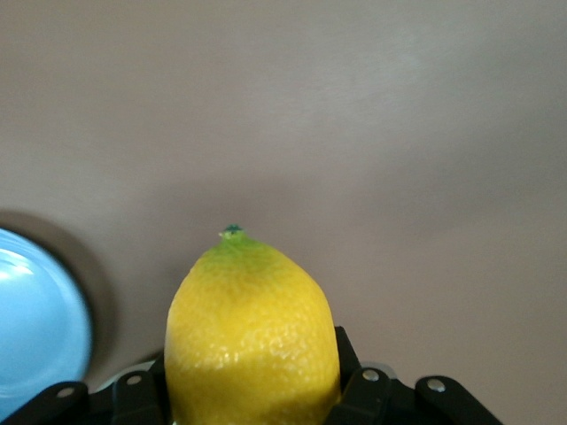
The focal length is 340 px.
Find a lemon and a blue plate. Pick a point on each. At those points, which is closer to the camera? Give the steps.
Lemon: at (252, 354), depth: about 9.5 cm
Blue plate: at (46, 332), depth: about 32.1 cm
Compare the depths: 9.5 < 32.1
Answer: lemon
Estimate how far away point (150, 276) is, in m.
0.326
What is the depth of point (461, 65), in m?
0.301
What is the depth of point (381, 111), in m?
0.306
